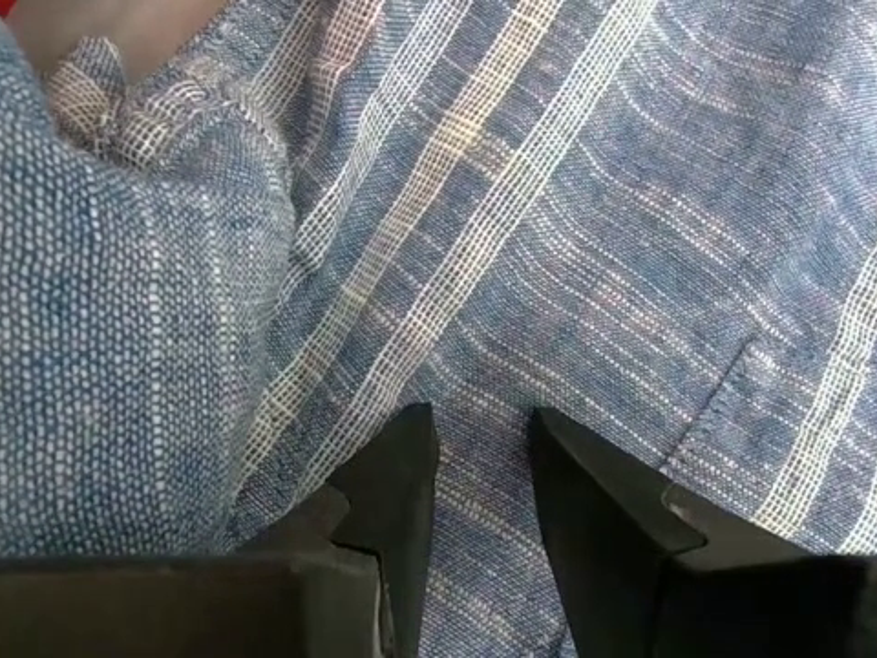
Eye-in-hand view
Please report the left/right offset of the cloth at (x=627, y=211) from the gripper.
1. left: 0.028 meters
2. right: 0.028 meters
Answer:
2.
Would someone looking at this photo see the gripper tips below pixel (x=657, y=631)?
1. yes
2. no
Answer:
2.
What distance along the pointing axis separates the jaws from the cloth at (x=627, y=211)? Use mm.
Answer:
16 millimeters
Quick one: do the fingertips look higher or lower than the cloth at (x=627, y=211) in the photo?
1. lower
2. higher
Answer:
1.
